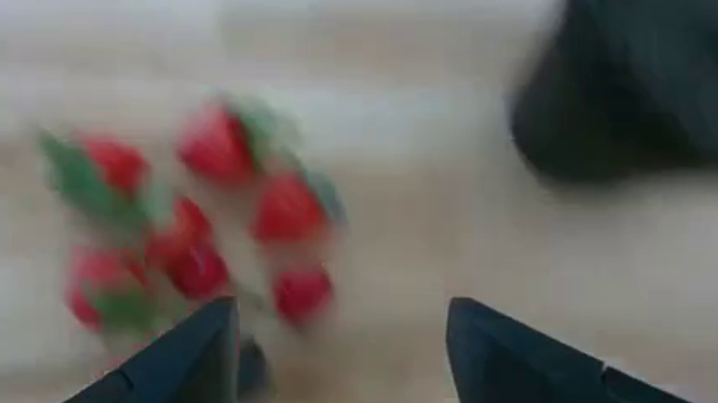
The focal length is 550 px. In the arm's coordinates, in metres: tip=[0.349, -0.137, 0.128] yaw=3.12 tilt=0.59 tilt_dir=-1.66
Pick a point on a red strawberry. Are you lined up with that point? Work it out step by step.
Red strawberry: pixel (302, 286)
Going straight down, the gripper lands at: (317, 342)
Offset right in the image ≈ -0.008 m
Offset up in the image ≈ 0.025 m
Image right, in the arm's axes = (cos(yaw), sin(yaw)) = (cos(3.12), sin(3.12)) = (-1.000, 0.022)
Image up, in the arm's axes = (-sin(yaw), cos(yaw)) = (-0.022, -1.000)
Move = offset right × image right + offset up × image up = -0.008 × (-1.000, 0.022) + 0.025 × (-0.022, -1.000) = (0.007, -0.025) m
Target = tip + move = (0.349, -0.137) + (0.007, -0.025) = (0.356, -0.162) m
Distance to move = √(0.007² + (-0.025)²) = 0.026 m
Lined up (within 0.02 m)? 0.026 ≥ 0.02, so no
